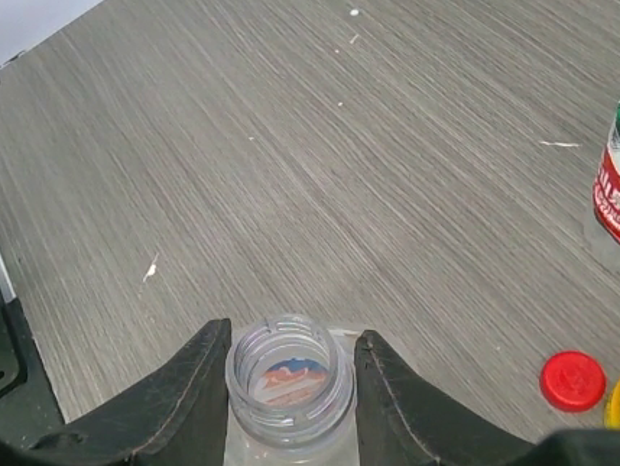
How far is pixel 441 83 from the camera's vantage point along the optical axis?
0.423m

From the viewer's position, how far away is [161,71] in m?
0.506

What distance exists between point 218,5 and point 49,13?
23.0cm

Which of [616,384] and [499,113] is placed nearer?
[616,384]

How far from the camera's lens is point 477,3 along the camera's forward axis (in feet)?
1.483

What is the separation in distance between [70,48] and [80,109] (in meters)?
0.087

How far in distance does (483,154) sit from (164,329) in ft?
0.805

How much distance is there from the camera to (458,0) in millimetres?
459

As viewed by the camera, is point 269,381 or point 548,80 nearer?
point 269,381

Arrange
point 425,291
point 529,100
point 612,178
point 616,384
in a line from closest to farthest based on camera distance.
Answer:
1. point 612,178
2. point 616,384
3. point 425,291
4. point 529,100

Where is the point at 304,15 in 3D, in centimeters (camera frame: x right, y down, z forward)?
(-0.5, -18.5, 49.5)

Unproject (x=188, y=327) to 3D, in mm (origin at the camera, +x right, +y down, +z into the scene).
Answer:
(-81, 64, 375)

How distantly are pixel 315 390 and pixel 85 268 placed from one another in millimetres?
331

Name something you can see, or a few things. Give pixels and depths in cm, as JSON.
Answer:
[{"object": "red cap", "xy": [573, 382], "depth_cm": 29.0}]

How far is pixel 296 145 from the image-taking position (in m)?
0.428

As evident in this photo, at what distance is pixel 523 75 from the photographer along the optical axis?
0.408 m

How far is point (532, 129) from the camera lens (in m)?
0.385

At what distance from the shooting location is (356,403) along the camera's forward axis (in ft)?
0.442
